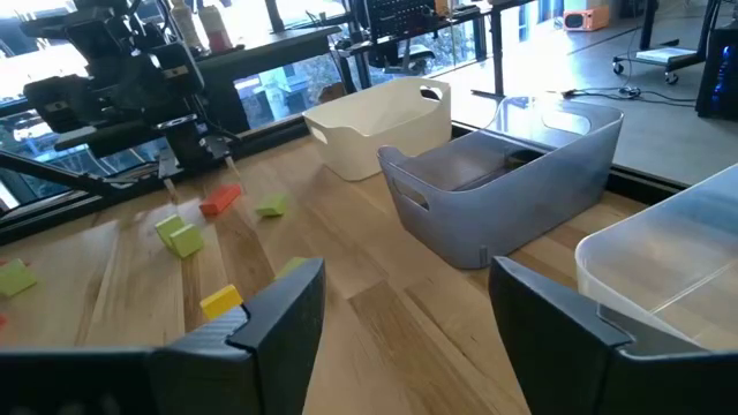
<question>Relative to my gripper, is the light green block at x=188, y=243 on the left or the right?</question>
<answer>Left.</answer>
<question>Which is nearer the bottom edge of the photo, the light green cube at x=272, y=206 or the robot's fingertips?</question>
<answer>The robot's fingertips.</answer>
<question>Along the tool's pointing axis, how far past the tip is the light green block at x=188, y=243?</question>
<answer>29.6cm.</answer>
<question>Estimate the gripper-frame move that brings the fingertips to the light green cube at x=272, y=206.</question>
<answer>14.0cm to the left, 10.5cm down and 33.9cm forward.</answer>
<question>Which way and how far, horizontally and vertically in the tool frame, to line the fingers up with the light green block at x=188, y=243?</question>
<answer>23.0cm to the left and 13.5cm down.</answer>
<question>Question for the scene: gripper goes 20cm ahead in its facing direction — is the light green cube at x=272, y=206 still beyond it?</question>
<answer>Yes.</answer>
